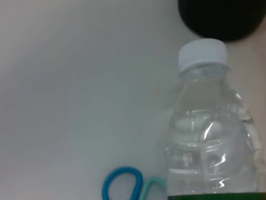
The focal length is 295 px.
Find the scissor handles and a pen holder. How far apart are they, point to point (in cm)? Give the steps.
Scissor handles: at (127, 193), depth ≈ 21.8 cm
Pen holder: at (224, 13), depth ≈ 22.8 cm
Difference across the image ≈ 15.4 cm
Depth difference = 22.8 - 21.8 = 1.0 cm
Straight-line distance = √(difference across the image² + depth difference²) = √(15.4² + 1.0²) = 15.4 cm
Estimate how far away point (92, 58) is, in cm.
25.6
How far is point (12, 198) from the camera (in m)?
0.216
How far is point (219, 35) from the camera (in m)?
0.254
